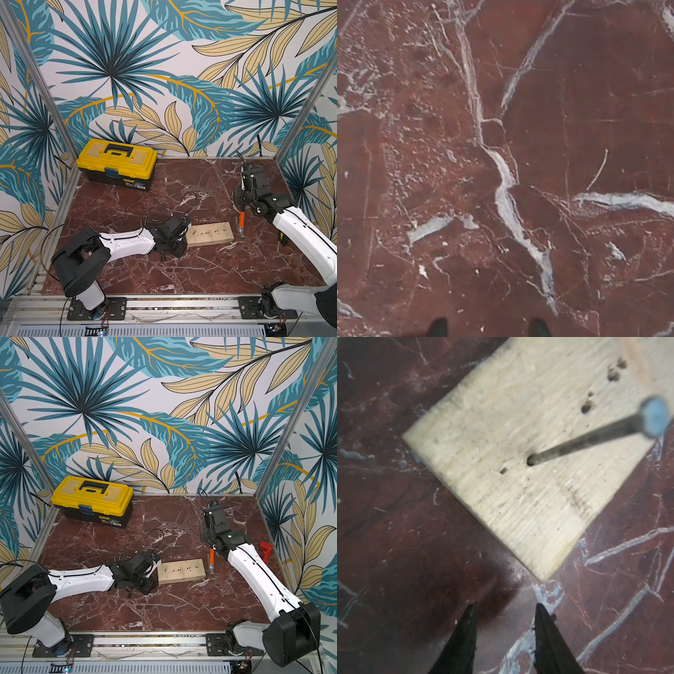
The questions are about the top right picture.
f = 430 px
[request] Distance of point [338, 198] from the lens?
[reply] 30.3cm
[request] From where this photo was taken, how far away is point [433, 286]?
[reply] 30.3cm
[request] how about point [434, 204], is it farther than 21cm from the camera
(Y/N)
[reply] Y
[request] Estimate the distance from the camera to point [483, 114].
[reply] 32.9cm
[request] Estimate the distance from the camera to point [416, 71].
[reply] 32.7cm
[request] distance from point [483, 114] to point [565, 221]?
[reply] 9.5cm
[request] What's the distance to point [565, 221] from the camera position?
[reply] 32.3cm
